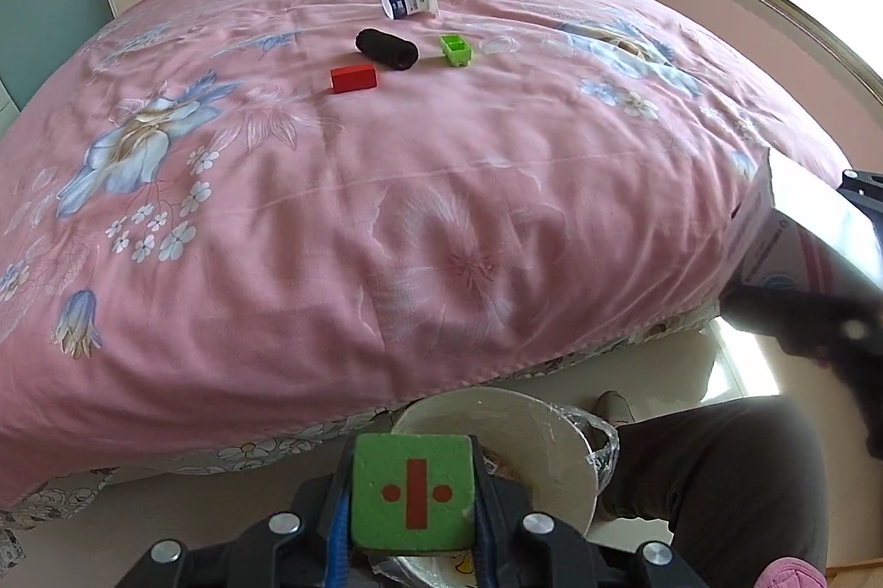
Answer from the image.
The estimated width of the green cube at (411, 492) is 2.9 cm.
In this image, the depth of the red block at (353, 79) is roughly 29.5 cm.
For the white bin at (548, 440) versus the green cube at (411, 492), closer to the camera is the green cube.
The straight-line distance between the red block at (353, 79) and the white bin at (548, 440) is 42.8 cm.
